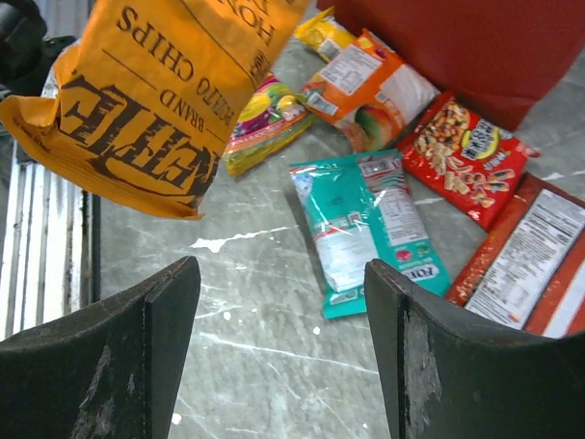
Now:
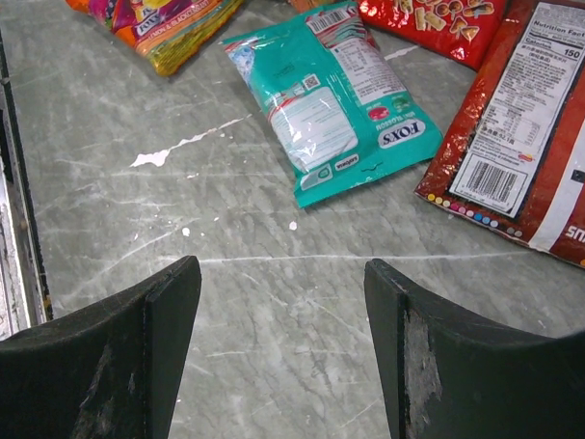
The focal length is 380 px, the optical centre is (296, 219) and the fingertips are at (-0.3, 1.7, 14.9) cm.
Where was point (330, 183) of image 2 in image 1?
[353, 303]
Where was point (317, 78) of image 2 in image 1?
[360, 216]
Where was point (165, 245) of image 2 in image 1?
[207, 323]
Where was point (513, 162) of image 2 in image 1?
[502, 320]
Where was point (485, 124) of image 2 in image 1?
[485, 283]
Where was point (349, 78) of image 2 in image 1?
[385, 222]
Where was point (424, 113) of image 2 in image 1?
[439, 259]
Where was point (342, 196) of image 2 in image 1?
[361, 315]
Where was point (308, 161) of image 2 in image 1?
[341, 284]
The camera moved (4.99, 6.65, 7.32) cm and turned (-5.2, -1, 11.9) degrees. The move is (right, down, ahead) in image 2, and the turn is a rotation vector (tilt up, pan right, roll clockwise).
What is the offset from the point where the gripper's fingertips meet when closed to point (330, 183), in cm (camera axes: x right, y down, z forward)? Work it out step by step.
Match in image 1: (353, 303)
Lens distortion: small
Corrected for the turn = (353, 303) rotated by (5.2, 1, -11.9) degrees = (371, 254)
Shift in y = 254 - 183 = 71 px
Pixels from centre = 254 - 219 = 35 px
Depth = (focal length × move down - pixels from centre × move ahead) / shift = (380 × 6.65 - 35 × 7.32) / 71 = (2527 - 256.2) / 71 = 2270.8 / 71 = 32.0 cm
Right of the camera = (x - centre x) × depth / focal length = (330 - 296) × 32.0 / 380 = 2.9 cm
Down from the camera = (y - centre y) × depth / focal length = (183 - 219) × 32.0 / 380 = -3.0 cm
From the fingertips = (right, down, depth) - fingertips = (2.9, -3.0, 32.0) - (-0.3, 1.7, 14.9) = (3.2, -4.7, 17.1) cm
Between the fingers? no
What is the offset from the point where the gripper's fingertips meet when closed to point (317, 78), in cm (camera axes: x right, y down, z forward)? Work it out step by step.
Match in image 1: (360, 216)
Lens distortion: small
Corrected for the turn = (360, 216) rotated by (5.2, 1, -11.9) degrees = (362, 168)
Shift in y = 168 - 78 = 90 px
Pixels from centre = 168 - 219 = -51 px
Depth = (focal length × move down - pixels from centre × move ahead) / shift = (380 × 6.65 - (-51) × 7.32) / 90 = (2527 - (-373.32)) / 90 = 2900.32 / 90 = 32.2 cm
Right of the camera = (x - centre x) × depth / focal length = (317 - 296) × 32.2 / 380 = 1.8 cm
Down from the camera = (y - centre y) × depth / focal length = (78 - 219) × 32.2 / 380 = -11.9 cm
From the fingertips = (right, down, depth) - fingertips = (1.8, -11.9, 32.2) - (-0.3, 1.7, 14.9) = (2.1, -13.6, 17.3) cm
Between the fingers? no
